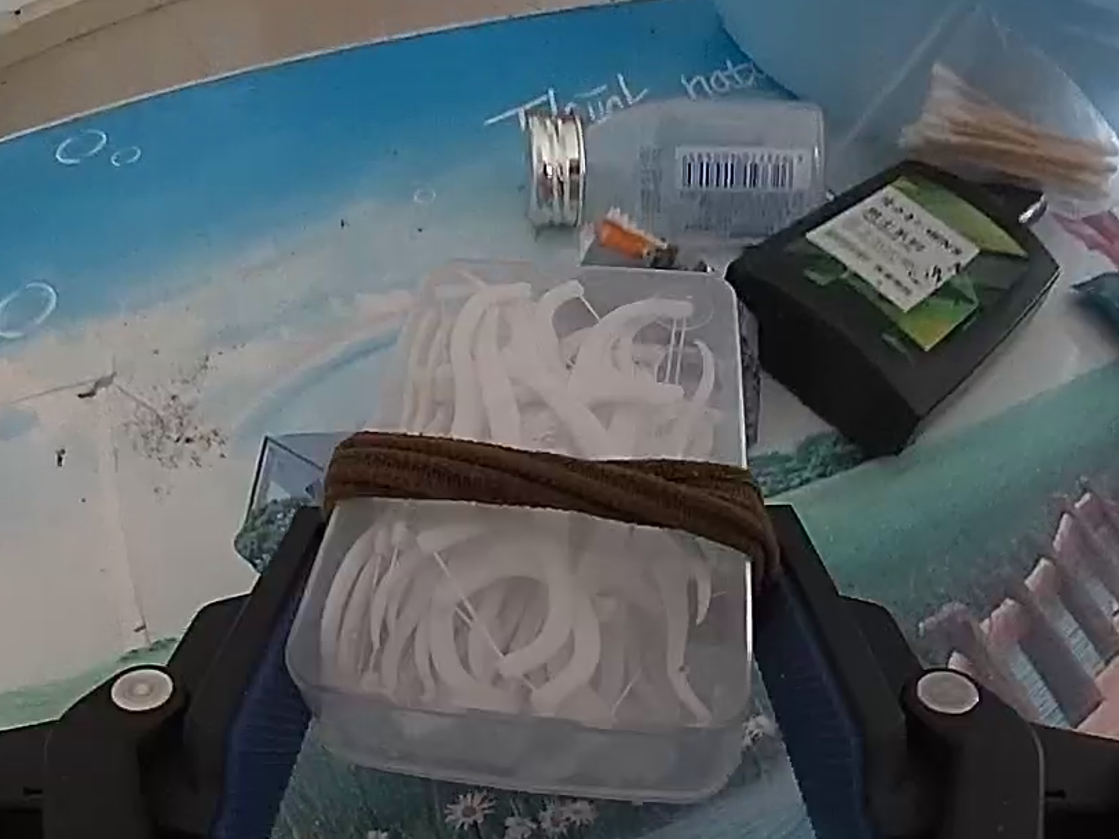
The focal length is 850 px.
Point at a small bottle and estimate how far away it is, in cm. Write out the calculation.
Pixel: (697, 172)
Opposite edges: (529, 173), (823, 169)
Apparent size = √((823 − 529)² + (173 − 169)²) = 294 px
Actual size ≈ 7.9 cm
Distance = focal length × actual size ÷ apparent size = 850 × 7.9 ÷ 294 = 22.8 cm
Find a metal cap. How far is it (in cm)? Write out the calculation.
Pixel: (551, 134)
Opposite edges: (554, 113), (554, 226)
Apparent size = 226 − 113 = 113 px
Actual size ≈ 3.0 cm
Distance = focal length × actual size ÷ apparent size = 850 × 3.0 ÷ 113 = 22.6 cm
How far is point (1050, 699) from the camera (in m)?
0.14
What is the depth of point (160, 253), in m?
0.23
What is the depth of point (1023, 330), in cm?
21.4
